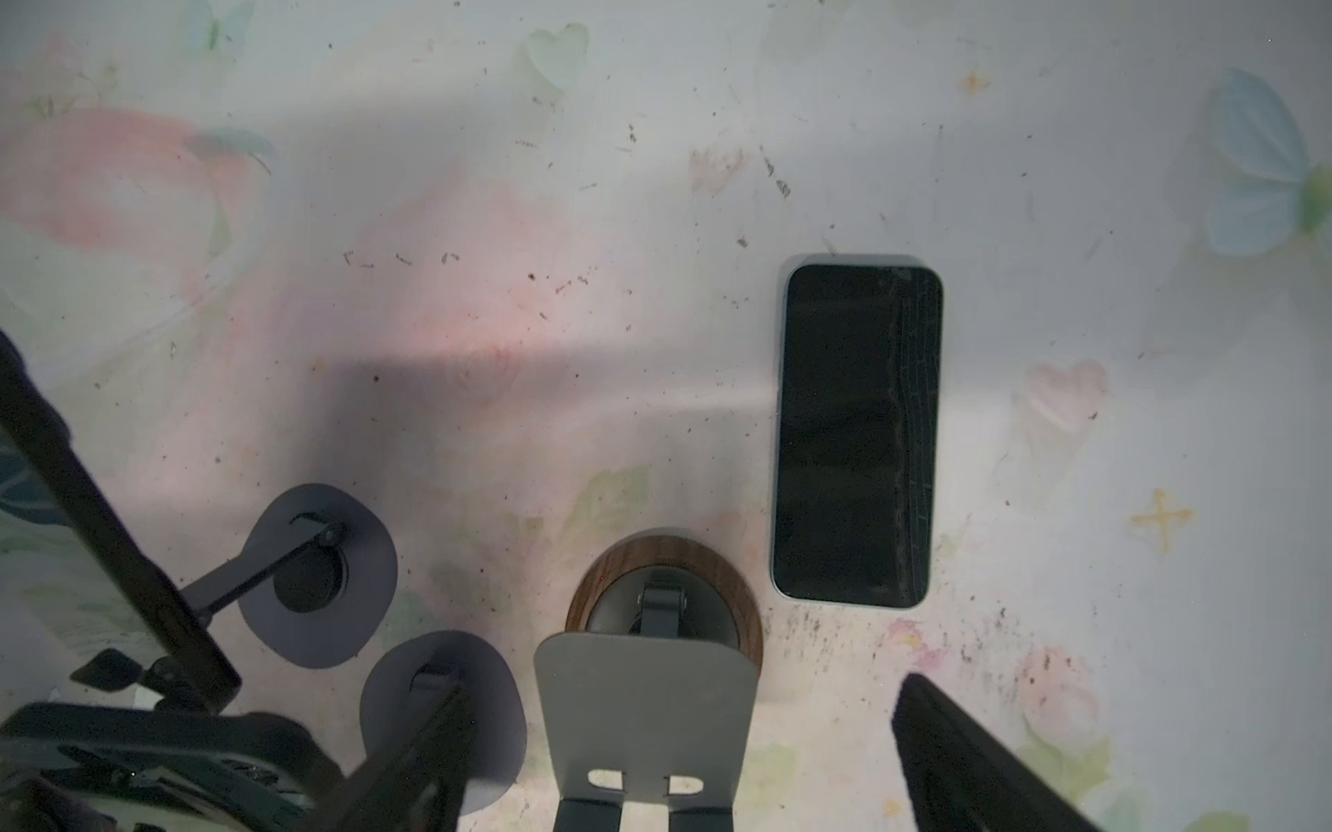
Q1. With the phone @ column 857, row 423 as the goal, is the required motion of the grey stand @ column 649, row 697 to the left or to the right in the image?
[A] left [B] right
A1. [B]

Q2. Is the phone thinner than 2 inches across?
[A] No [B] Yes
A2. [A]

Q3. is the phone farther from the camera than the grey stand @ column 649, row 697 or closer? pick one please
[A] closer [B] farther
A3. [B]

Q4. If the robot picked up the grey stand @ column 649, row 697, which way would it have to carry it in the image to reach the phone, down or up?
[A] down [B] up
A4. [B]

